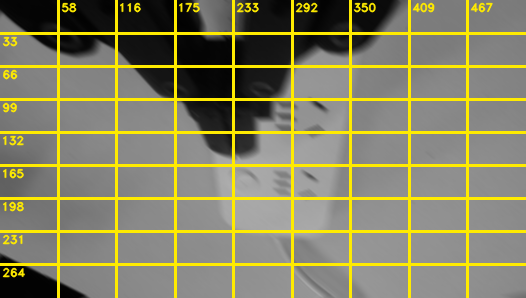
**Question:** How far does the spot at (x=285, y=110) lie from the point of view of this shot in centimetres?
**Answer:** Estimated at 12.5 cm.

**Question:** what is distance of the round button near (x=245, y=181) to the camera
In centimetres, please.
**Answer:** It's roughly 15.2 cm from the lens.

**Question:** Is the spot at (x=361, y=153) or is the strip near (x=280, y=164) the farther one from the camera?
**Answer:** The spot at (x=361, y=153) sits farther back.

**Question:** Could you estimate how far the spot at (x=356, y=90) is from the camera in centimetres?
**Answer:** About 14.6 cm from the camera.

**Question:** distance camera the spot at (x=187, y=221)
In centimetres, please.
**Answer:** 23.2 cm.

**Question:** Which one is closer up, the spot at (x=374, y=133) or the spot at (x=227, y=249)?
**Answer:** That's the spot at (x=374, y=133).

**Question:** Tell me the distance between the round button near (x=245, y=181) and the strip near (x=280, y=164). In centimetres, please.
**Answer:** Roughly 2.4 cm.

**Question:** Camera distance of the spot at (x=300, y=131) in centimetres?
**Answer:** I'd say 13.1 cm.

